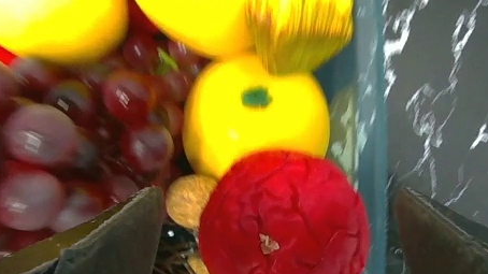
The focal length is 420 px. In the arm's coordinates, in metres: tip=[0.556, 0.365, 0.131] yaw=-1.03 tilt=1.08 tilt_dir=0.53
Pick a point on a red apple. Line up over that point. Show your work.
Red apple: pixel (284, 240)
Going straight down, the gripper lands at: (277, 196)
Gap right in the image ≈ 0.002 m
Gap up in the image ≈ -0.015 m
Image right, in the arm's axes = (cos(yaw), sin(yaw)) = (cos(-1.03), sin(-1.03)) = (0.515, -0.857)
Image up, in the arm's axes = (-sin(yaw), cos(yaw)) = (0.857, 0.515)
Move = gap right * image right + gap up * image up = 0.002 * (0.515, -0.857) + (-0.015) * (0.857, 0.515) = (-0.012, -0.009) m
Goal = tip + move = (0.556, 0.365) + (-0.012, -0.009) = (0.544, 0.356) m
Distance to move = sqrt((-0.012)^2 + (-0.009)^2) = 0.015 m
Lined up before the move (within 0.02 m)? 0.015 < 0.02, so yes
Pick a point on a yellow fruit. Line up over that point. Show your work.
Yellow fruit: pixel (257, 111)
Going straight down, the gripper lands at: (277, 196)
Gap right in the image ≈ -0.009 m
Gap up in the image ≈ 0.042 m
Image right, in the arm's axes = (cos(yaw), sin(yaw)) = (cos(-1.03), sin(-1.03)) = (0.515, -0.857)
Image up, in the arm's axes = (-sin(yaw), cos(yaw)) = (0.857, 0.515)
Move = gap right * image right + gap up * image up = -0.009 * (0.515, -0.857) + 0.042 * (0.857, 0.515) = (0.031, 0.029) m
Goal = tip + move = (0.556, 0.365) + (0.031, 0.029) = (0.587, 0.394) m
Distance to move = sqrt(0.031^2 + 0.029^2) = 0.042 m
Lined up before the move (within 0.02 m)? 0.042 >= 0.02, so no
